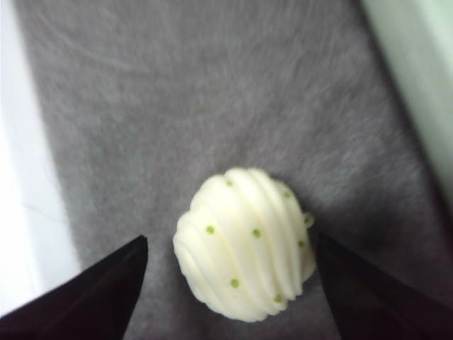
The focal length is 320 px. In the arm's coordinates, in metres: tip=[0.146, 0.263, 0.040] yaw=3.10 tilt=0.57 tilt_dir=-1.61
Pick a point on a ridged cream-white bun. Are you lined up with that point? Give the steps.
Ridged cream-white bun: at (243, 241)
Where the gripper would land: (234, 245)
Offset right in the image ~ 0.003 m
Offset up in the image ~ 0.002 m
Image right, in the arm's axes = (cos(yaw), sin(yaw)) = (cos(3.10), sin(3.10)) = (-0.999, 0.042)
Image up, in the arm's axes = (-sin(yaw), cos(yaw)) = (-0.042, -0.999)
Move = offset right * image right + offset up * image up = 0.003 * (-0.999, 0.042) + 0.002 * (-0.042, -0.999) = (-0.003, -0.002) m
Goal = tip + move = (0.146, 0.263) + (-0.003, -0.002) = (0.143, 0.261) m
Length of the move = sqrt((-0.003)**2 + (-0.002)**2) = 0.004 m
Lined up (within 0.02 m)? 0.004 < 0.02, so yes
